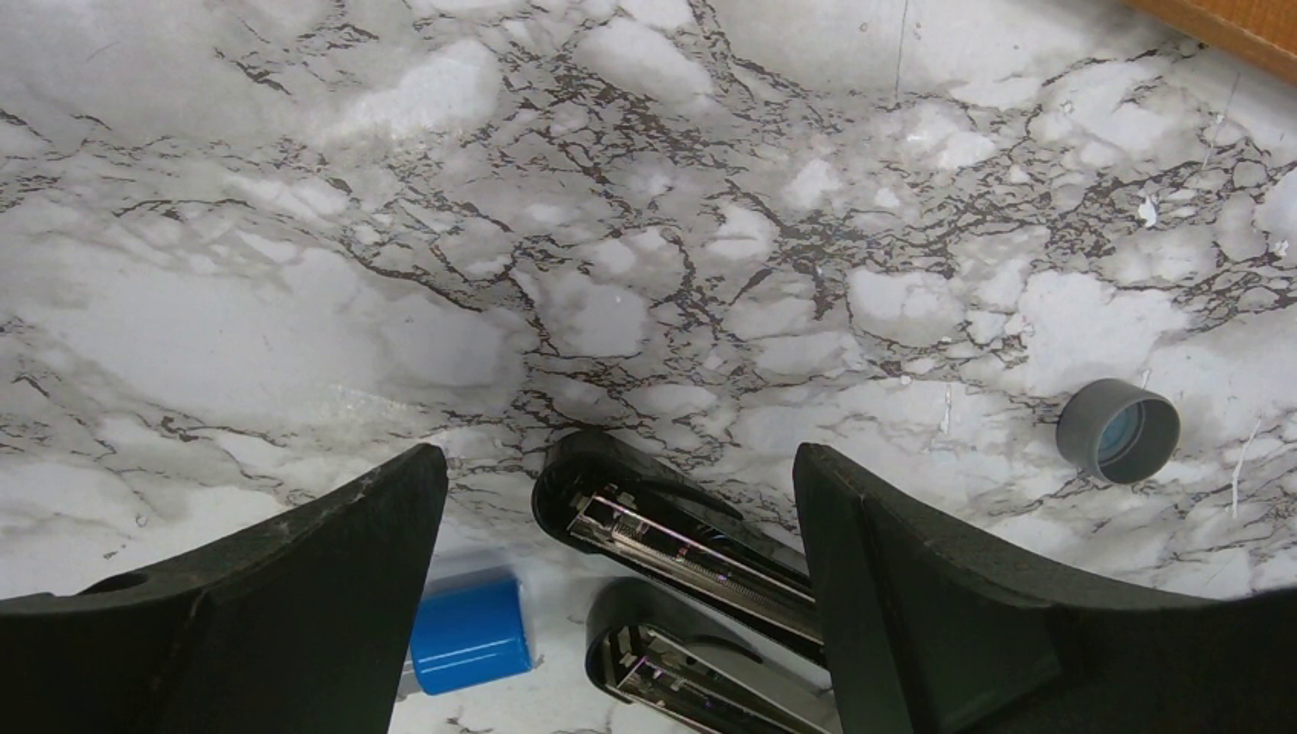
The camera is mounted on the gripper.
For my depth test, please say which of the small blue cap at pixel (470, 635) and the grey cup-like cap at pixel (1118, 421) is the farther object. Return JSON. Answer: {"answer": "grey cup-like cap"}
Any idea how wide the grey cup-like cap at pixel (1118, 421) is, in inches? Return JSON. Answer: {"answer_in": 1.5}
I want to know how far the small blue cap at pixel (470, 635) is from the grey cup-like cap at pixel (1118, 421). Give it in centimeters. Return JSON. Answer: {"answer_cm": 22.3}
